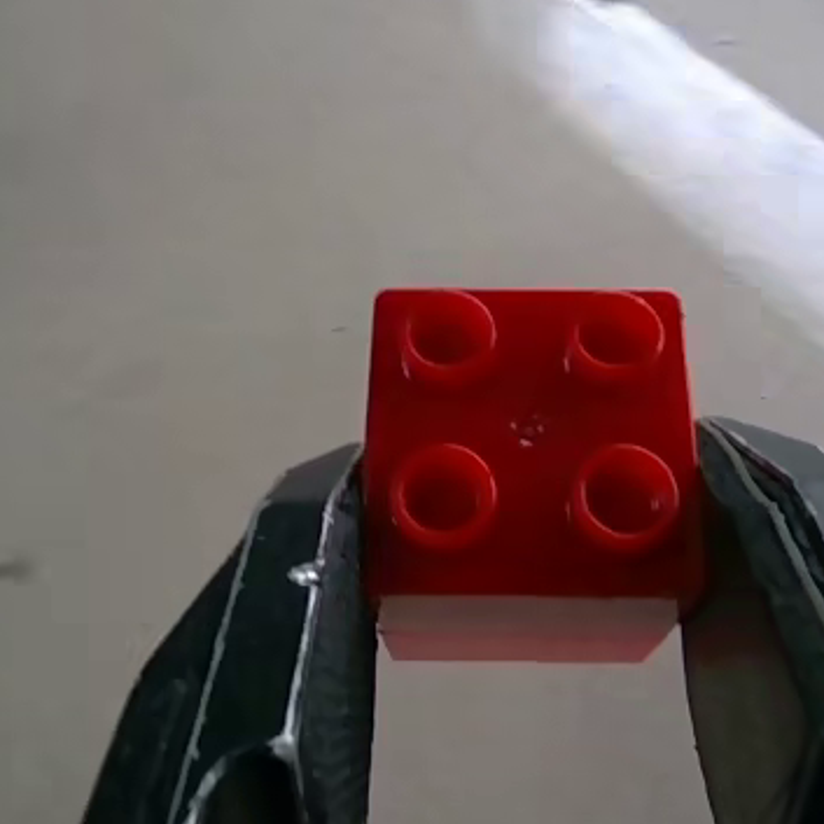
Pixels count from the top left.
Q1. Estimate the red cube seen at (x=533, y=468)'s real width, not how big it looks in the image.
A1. Something like 3.0 cm.

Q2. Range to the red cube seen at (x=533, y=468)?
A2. Looks like 8.6 cm.

